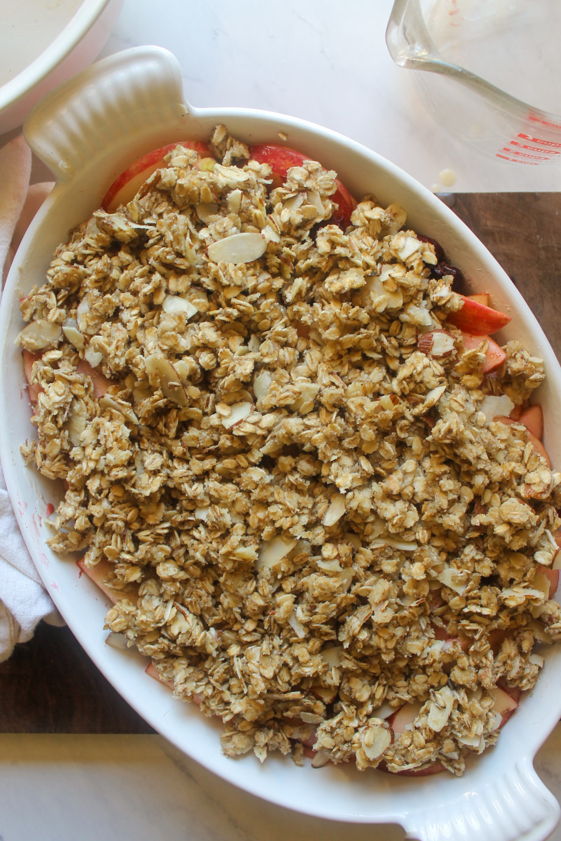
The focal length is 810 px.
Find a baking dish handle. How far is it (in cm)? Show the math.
Pixel: (106, 109)
Endpoints: (32, 151), (178, 68)
Apparent size = sqrt((178 - 32)**2 + (151 - 68)**2) = 168 px
Physical size ~ 6.8 cm
Depth = focal length * physical size / apparent size = 810 * 6.8 / 168 = 32.8 cm
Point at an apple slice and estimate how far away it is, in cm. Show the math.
Pixel: (143, 173)
Endpoints: (101, 203), (200, 140)
Apparent size = sqrt((200 - 101)**2 + (203 - 140)**2) = 117 px
Physical size ~ 5.1 cm
Depth = focal length * physical size / apparent size = 810 * 5.1 / 117 = 35.3 cm
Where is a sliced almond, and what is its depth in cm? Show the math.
Pixel: (238, 249)
Endpoints: (208, 253), (266, 244)
Apparent size = sqrt((266 - 208)**2 + (253 - 244)**2) = 59 px
Physical size ~ 2.4 cm
Depth = focal length * physical size / apparent size = 810 * 2.4 / 59 = 32.9 cm
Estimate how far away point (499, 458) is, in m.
0.334
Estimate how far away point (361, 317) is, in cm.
32.6
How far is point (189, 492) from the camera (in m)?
0.326
